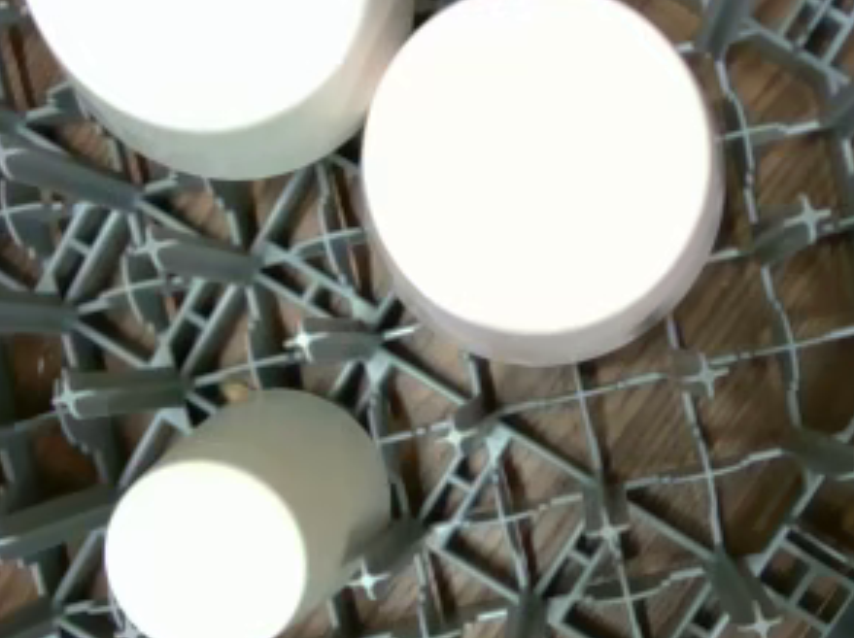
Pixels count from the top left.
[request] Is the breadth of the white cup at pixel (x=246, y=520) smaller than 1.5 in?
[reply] no
